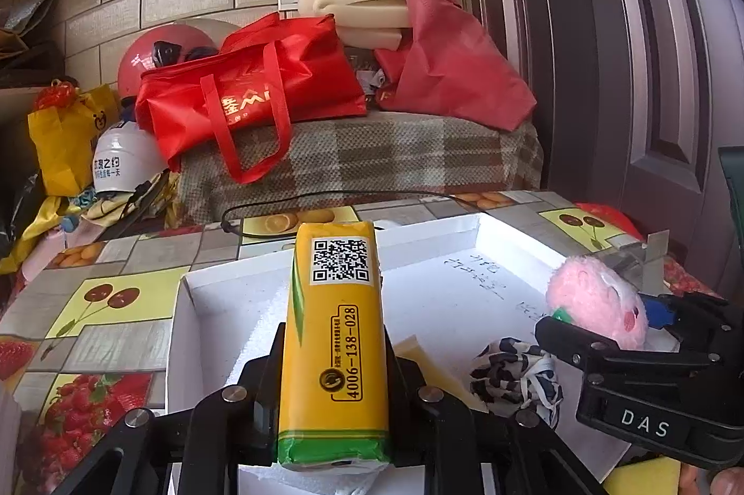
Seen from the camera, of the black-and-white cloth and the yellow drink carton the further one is the black-and-white cloth.
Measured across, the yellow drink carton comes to 2.6 centimeters.
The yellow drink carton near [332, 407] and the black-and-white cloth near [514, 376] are 12.2 centimeters apart.
